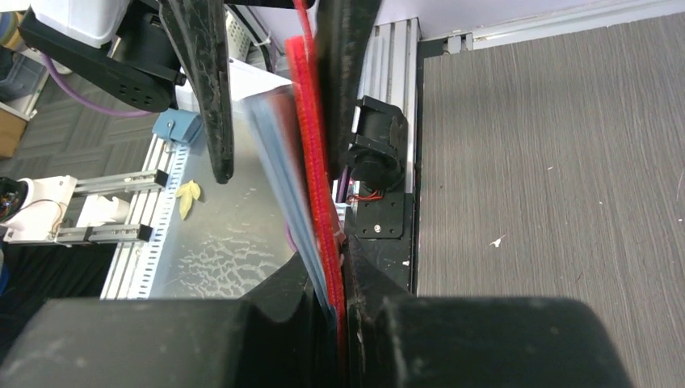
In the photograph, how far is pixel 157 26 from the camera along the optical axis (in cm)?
35.1

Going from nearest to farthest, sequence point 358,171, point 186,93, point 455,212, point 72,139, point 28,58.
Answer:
1. point 186,93
2. point 358,171
3. point 455,212
4. point 72,139
5. point 28,58

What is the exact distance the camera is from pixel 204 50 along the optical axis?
94 millimetres

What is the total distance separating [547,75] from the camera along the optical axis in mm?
501

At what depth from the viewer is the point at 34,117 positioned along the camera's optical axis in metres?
2.866

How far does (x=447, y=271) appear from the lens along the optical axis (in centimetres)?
45.4

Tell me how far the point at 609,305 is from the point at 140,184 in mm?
790

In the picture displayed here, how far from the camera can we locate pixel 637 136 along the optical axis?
0.429m

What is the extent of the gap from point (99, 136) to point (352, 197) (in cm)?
250.7

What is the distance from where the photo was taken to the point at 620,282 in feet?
1.252

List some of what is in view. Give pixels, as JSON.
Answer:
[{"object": "holder", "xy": [310, 146]}]

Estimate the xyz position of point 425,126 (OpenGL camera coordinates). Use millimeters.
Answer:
(136, 112, -545)

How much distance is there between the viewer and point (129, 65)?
0.330 m

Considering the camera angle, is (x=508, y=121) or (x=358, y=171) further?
(x=508, y=121)

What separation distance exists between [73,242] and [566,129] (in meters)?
0.913

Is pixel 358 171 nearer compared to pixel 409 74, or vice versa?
pixel 358 171

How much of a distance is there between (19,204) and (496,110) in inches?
36.85

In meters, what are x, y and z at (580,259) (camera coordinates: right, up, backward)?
(0.283, -0.072, -0.404)
